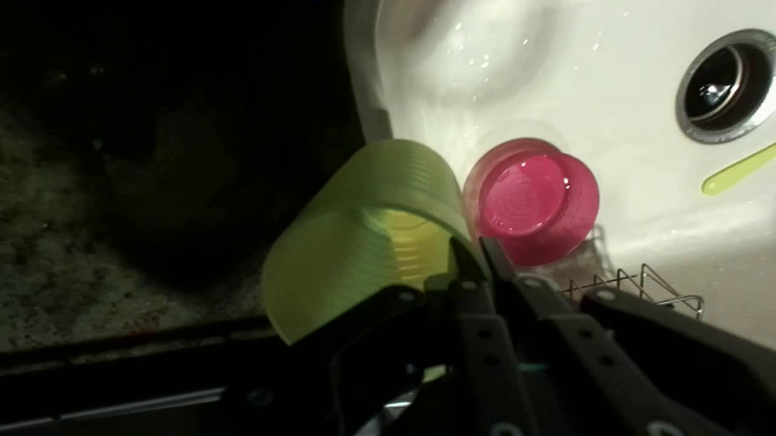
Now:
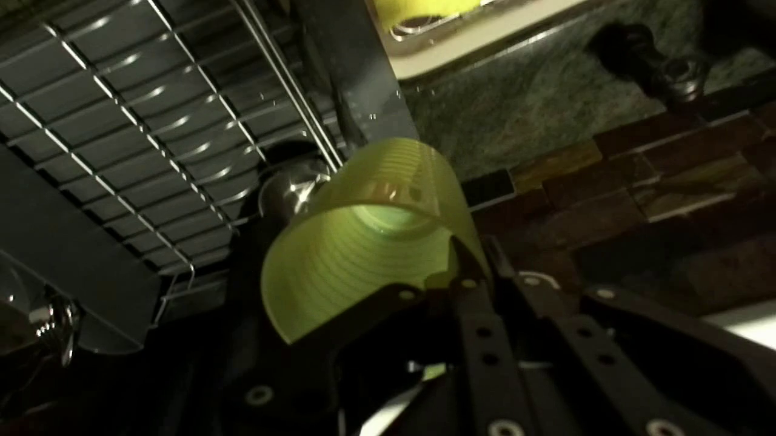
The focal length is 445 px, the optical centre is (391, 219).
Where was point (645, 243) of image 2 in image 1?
out of view
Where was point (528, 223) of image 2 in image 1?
out of view
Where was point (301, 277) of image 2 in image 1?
moved
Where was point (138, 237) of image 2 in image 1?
out of view
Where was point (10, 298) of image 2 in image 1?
out of view
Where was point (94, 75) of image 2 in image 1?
out of view
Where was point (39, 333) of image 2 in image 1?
out of view
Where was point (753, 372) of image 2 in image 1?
on the gripper
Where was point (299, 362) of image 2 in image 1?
on the gripper
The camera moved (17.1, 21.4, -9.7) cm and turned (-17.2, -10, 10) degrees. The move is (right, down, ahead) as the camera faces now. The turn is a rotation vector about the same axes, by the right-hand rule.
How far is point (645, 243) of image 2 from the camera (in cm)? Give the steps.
Match in image 1: out of view, so can't triangulate
Estimated depth ≈ 38.6 cm
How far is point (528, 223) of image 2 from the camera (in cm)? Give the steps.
Match in image 1: out of view, so can't triangulate
Estimated depth ≈ 46.0 cm
